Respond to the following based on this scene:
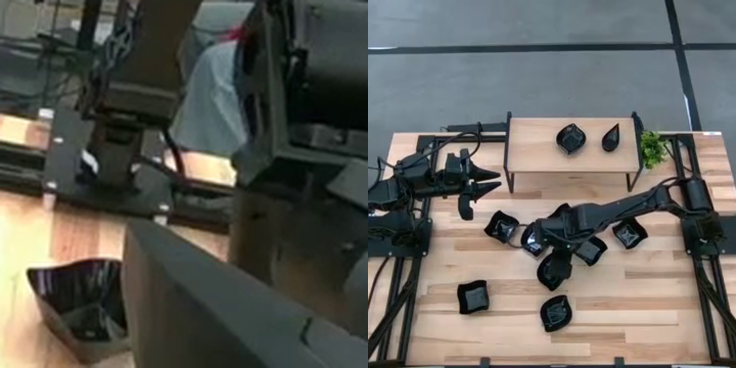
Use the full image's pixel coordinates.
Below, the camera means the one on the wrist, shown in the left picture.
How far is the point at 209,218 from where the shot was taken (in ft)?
2.523

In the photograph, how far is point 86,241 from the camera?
2.260 feet

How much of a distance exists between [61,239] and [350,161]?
0.451 m

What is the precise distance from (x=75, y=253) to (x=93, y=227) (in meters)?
0.055

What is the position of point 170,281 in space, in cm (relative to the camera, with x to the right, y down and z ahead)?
(-0.2, 1.1, 9.0)

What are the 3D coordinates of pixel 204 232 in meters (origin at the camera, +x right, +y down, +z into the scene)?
(0.016, 0.046, 0.766)

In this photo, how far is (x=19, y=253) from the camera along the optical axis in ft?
2.107

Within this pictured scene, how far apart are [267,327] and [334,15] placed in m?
0.233

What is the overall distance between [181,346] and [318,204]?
0.601ft

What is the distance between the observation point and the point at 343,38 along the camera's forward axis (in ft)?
0.950

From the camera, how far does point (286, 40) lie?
0.298 meters

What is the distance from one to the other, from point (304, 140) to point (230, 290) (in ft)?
0.637

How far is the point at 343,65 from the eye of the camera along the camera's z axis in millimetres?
285

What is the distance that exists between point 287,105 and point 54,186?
47.2 cm

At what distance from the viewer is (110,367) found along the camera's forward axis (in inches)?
21.39

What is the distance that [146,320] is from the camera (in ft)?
0.323

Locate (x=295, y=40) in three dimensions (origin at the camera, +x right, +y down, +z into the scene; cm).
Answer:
(3.9, -5.3, 28.9)

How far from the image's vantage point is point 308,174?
10.47 inches
